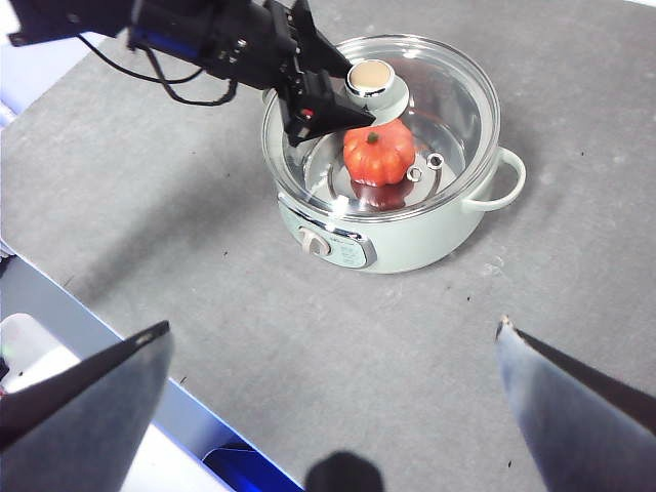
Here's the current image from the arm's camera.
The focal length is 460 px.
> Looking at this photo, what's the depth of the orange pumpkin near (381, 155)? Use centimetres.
~48.3 cm
